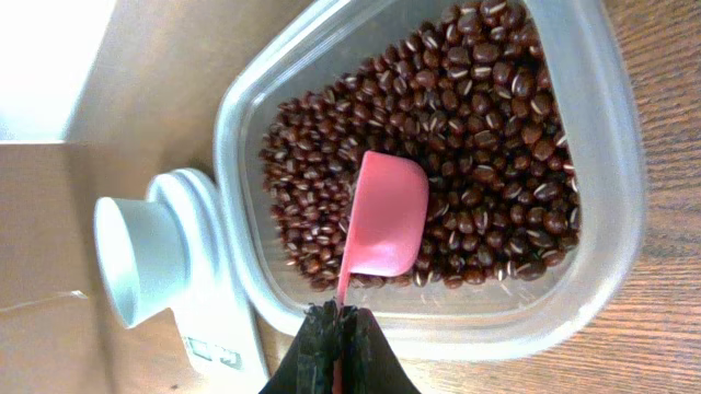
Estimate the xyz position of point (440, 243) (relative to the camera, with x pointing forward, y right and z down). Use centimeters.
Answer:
(13.4, 3.5, 1.8)

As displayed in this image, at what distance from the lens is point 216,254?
309mm

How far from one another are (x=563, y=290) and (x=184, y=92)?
39.6 centimetres

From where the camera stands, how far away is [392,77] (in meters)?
0.13

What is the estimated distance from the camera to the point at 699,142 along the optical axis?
0.11 metres

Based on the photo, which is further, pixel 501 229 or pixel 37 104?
pixel 37 104

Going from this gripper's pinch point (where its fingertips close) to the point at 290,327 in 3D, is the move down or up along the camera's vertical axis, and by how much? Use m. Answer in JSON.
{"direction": "down", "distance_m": 0.024}

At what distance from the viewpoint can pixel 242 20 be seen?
28.5 centimetres

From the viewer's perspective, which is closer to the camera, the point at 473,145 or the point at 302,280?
the point at 473,145

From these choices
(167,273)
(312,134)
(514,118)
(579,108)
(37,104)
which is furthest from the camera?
(37,104)

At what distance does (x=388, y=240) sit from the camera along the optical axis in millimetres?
113

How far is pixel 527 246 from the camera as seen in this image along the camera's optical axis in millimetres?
113

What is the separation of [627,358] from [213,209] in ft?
0.95

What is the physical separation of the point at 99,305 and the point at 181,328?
2.212 feet

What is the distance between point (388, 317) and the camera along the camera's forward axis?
0.439 ft

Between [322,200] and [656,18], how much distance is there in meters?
0.14

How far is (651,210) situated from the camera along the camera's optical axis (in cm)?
12.2

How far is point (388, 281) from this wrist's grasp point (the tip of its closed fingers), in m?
0.06

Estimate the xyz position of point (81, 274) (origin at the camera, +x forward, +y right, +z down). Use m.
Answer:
(0.946, -0.714, 0.209)

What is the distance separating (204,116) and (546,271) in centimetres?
33.3

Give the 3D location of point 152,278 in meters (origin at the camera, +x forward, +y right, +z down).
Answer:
(0.291, -0.160, 0.068)

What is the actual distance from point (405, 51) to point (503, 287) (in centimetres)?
8.8

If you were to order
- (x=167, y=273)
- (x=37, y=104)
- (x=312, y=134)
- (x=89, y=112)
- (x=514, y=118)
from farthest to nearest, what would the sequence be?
(x=37, y=104)
(x=89, y=112)
(x=167, y=273)
(x=312, y=134)
(x=514, y=118)

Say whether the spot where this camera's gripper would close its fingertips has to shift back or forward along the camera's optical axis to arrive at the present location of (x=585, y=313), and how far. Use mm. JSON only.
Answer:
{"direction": "back", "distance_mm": 17}

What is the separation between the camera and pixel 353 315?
0.09 metres

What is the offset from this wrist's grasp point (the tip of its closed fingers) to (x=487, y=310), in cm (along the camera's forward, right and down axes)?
(1.3, 4.3, 0.0)

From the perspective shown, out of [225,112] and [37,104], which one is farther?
[37,104]
